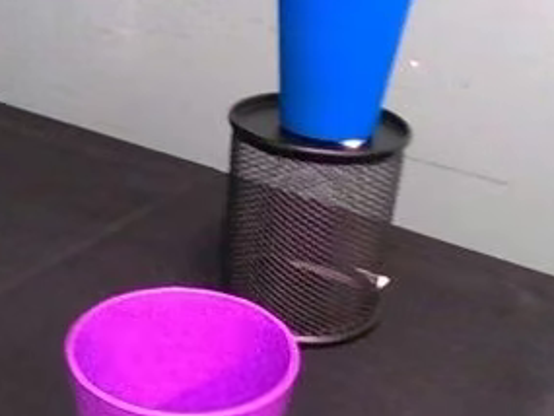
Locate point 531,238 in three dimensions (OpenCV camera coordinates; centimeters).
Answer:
(24.0, 3.0, 74.4)

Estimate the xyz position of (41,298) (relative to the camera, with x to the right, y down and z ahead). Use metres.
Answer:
(-0.118, 0.045, 0.374)

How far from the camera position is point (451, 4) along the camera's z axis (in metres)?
0.713

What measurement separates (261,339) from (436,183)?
573 millimetres

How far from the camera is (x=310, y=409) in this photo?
0.320m

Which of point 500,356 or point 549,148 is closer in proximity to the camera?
point 500,356

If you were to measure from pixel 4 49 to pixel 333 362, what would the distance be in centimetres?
84.1

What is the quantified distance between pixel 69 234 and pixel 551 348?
270mm

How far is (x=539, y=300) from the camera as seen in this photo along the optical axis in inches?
17.14

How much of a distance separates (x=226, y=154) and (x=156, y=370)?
670 millimetres

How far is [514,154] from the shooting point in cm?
72.7

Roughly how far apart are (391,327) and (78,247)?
178 mm

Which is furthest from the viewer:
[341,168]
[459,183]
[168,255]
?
[459,183]

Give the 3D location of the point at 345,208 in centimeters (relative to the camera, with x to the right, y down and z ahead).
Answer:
(2.9, 0.1, 33.8)

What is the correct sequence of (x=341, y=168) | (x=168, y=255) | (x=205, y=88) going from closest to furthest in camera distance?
(x=341, y=168)
(x=168, y=255)
(x=205, y=88)

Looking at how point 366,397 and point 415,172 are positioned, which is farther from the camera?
point 415,172

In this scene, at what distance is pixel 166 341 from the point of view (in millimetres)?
238

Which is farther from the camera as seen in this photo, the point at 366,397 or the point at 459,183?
the point at 459,183

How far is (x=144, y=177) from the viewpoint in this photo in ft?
1.747

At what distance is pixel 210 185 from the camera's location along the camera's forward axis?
53.2 cm

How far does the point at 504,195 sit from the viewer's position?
744mm

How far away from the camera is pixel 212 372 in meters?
0.242

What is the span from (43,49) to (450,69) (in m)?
0.543
